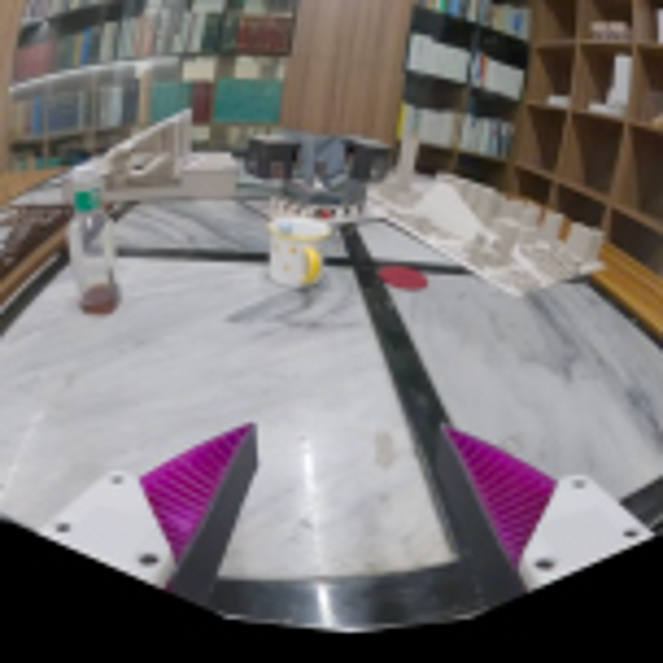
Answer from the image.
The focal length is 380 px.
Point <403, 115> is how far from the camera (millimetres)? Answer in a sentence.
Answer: Point <403, 115> is at a depth of 2199 mm.
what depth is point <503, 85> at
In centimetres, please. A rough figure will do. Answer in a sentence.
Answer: From where the picture was taken, point <503, 85> is about 209 cm away.
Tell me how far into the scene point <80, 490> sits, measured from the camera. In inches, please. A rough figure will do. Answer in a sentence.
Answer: The camera sees point <80, 490> at a depth of 10 in.
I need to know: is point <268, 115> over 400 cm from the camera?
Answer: no
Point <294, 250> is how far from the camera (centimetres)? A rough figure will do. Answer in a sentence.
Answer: In camera coordinates, point <294, 250> has a depth of 57 cm.
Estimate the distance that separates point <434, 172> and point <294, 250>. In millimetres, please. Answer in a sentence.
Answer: Point <294, 250> lies at a distance from point <434, 172> of about 2547 mm.
